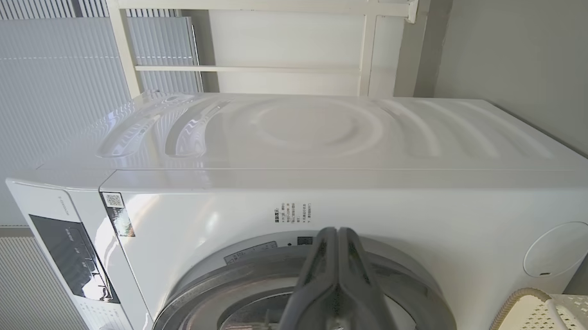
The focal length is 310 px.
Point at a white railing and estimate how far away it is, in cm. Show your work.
Position in the image: (369, 8)
Opposite edges: (112, 26), (375, 26)
Size in the image = 375 - 112 = 263 px
True size ≈ 81.6 cm
Depth = focal length * true size / size in the image = 310 * 81.6 / 263 = 96.2 cm
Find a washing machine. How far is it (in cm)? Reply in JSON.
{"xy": [178, 207], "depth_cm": 36.7}
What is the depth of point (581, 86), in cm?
48.2
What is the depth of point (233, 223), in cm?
38.3
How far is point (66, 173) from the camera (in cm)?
38.1
